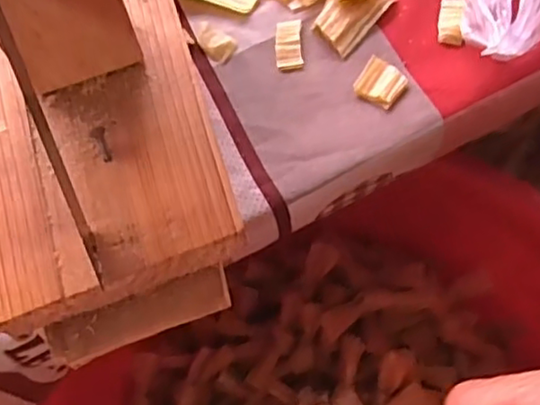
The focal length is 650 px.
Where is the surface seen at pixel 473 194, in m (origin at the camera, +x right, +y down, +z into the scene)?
(0.117, -0.005, 0.370)

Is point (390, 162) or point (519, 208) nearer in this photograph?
point (390, 162)

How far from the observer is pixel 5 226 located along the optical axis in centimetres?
22.4

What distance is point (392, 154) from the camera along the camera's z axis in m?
0.276

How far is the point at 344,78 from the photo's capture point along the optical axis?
0.931ft

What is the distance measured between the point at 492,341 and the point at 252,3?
277mm

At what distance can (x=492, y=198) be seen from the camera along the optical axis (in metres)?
0.362

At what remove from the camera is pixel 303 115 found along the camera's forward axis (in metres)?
0.279

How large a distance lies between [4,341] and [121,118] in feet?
0.324

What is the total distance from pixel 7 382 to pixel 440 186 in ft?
0.821

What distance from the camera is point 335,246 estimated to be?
1.460ft

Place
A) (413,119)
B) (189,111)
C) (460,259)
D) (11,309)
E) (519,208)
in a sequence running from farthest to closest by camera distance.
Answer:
(460,259) > (519,208) > (413,119) > (189,111) > (11,309)

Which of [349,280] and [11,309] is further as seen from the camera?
[349,280]

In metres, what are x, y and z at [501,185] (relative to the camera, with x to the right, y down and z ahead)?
(0.128, -0.009, 0.358)

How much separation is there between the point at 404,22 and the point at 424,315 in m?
0.218

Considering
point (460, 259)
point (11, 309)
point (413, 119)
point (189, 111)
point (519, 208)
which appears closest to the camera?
point (11, 309)

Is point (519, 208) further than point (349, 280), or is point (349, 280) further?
point (349, 280)

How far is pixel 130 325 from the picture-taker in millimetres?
227

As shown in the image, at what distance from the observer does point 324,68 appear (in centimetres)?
28.6

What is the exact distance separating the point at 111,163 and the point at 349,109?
0.105 meters

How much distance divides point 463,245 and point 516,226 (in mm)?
48

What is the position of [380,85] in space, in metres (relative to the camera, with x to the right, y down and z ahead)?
(0.047, -0.050, 0.278)

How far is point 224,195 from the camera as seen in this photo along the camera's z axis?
0.225 metres
